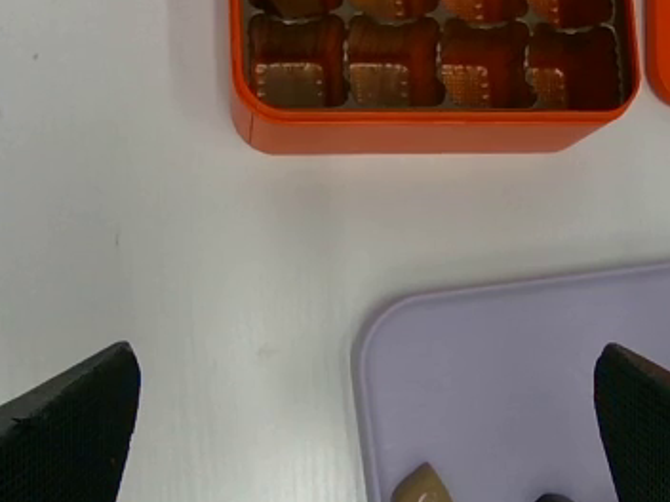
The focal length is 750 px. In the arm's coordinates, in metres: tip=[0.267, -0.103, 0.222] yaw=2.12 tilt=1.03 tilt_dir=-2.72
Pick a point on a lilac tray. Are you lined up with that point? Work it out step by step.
Lilac tray: pixel (476, 375)
Going straight down, the gripper lands at: (281, 376)
Error right in the image ≈ 0.095 m
Error up in the image ≈ 0.000 m
Image right, in the arm's axes = (cos(yaw), sin(yaw)) = (cos(2.12), sin(2.12)) = (-0.522, 0.853)
Image up, in the arm's axes = (-sin(yaw), cos(yaw)) = (-0.853, -0.522)
Move = error right × image right + error up × image up = 0.095 × (-0.522, 0.853) + 0.000 × (-0.853, -0.522) = (-0.050, 0.081) m
Goal = tip + move = (0.267, -0.103) + (-0.050, 0.081) = (0.217, -0.022) m
Length of the move = √((-0.050)² + 0.081²) = 0.095 m
Lined up (within 0.02 m)? 0.095 ≥ 0.02, so no
